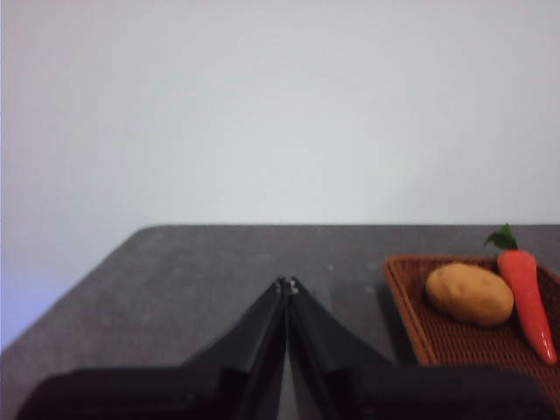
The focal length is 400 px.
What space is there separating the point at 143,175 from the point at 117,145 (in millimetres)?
71

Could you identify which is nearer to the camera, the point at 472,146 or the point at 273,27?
the point at 273,27

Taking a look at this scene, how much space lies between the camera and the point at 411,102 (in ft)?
2.430

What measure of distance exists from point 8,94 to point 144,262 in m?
0.405

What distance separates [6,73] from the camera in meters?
0.711

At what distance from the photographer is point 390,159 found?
77.7 cm

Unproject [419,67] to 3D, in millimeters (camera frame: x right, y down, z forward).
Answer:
(240, -258, 720)

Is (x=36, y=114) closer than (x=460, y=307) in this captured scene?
No

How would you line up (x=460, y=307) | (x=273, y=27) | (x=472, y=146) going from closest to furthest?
(x=460, y=307) → (x=273, y=27) → (x=472, y=146)

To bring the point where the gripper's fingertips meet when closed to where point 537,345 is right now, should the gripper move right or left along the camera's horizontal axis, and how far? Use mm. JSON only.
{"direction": "right", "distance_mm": 251}

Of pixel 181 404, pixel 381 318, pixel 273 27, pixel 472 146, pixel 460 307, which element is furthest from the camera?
pixel 472 146

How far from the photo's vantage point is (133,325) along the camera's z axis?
48.6cm

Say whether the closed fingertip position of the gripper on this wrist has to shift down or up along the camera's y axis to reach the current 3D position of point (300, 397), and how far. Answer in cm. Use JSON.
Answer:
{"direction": "down", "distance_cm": 2.2}

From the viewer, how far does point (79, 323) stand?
488mm

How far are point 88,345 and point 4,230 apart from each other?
0.506 metres

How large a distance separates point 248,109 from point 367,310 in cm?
42.8

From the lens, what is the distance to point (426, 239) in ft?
2.439

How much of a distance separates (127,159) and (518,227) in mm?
781

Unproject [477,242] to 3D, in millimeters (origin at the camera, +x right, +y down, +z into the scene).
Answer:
(346, 58, 725)

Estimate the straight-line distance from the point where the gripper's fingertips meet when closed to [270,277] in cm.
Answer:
47.6

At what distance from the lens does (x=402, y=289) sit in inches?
17.21

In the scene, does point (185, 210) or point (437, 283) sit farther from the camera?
point (185, 210)

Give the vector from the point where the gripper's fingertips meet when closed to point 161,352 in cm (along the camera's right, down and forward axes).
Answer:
(-13.6, 12.8, 30.2)

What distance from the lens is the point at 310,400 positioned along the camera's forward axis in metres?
0.088

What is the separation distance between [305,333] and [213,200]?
0.726m

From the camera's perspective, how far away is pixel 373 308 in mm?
520

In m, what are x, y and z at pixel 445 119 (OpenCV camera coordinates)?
(0.300, -0.172, 0.751)
